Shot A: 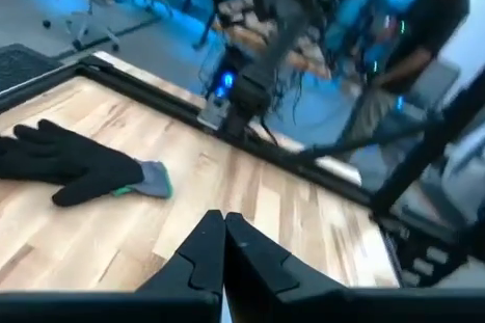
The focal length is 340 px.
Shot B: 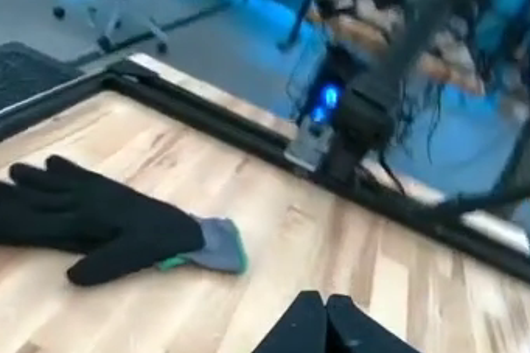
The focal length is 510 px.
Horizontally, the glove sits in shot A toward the left.
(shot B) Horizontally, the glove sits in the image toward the left.
